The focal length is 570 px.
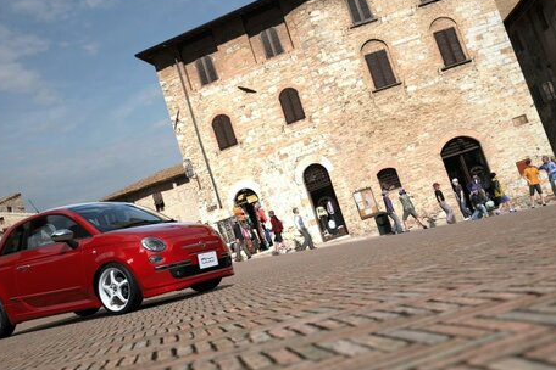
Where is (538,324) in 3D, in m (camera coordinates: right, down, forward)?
(0.98, 0.52, 2.11)

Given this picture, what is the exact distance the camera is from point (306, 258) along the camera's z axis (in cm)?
1360

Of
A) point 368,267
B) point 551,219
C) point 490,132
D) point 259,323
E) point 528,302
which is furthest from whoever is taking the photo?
point 490,132

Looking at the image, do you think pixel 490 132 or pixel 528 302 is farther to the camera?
pixel 490 132

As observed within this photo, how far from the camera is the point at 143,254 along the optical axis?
7.27m

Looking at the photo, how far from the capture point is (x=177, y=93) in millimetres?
25340

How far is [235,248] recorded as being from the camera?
2357 cm

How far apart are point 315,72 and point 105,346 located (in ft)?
63.7

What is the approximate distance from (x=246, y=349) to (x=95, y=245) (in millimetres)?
4986

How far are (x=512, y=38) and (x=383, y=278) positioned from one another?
91.9ft

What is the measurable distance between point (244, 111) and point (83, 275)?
56.8 ft

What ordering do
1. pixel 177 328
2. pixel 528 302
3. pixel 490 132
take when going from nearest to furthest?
pixel 528 302, pixel 177 328, pixel 490 132

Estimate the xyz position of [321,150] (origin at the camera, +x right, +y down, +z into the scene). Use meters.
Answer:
(1.77, -1.42, 23.03)

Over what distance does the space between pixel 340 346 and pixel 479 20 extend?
74.2ft

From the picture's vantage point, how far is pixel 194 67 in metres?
25.2

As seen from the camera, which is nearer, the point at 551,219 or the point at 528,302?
the point at 528,302

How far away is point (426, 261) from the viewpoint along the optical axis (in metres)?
5.93

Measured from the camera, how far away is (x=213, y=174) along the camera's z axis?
2495 centimetres

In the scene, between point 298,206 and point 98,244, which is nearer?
point 98,244

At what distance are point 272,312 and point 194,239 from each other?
3.57 metres

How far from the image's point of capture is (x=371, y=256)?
8.91m

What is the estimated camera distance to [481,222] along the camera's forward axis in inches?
509

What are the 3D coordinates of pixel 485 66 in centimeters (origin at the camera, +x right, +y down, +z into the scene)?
(826, -473, 2215)
